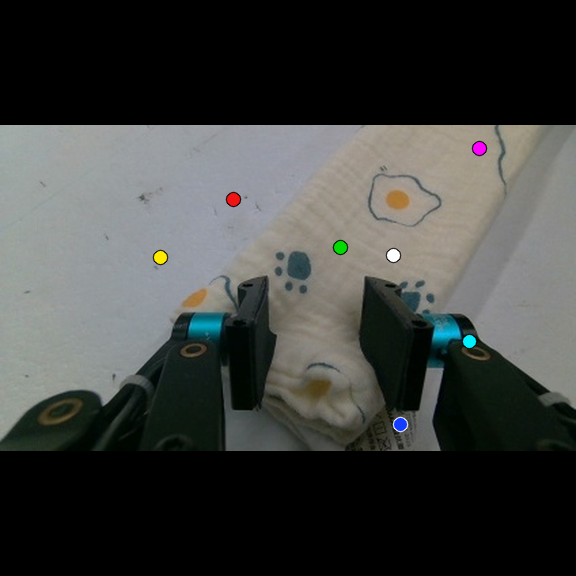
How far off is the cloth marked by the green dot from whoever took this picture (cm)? 11.6
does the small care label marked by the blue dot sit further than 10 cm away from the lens no
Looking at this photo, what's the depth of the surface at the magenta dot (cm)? 14.9
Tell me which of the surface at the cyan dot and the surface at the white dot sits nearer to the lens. surface at the cyan dot
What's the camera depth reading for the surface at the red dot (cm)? 14.9
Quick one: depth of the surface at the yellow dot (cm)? 13.3
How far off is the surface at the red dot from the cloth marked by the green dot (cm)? 6.5
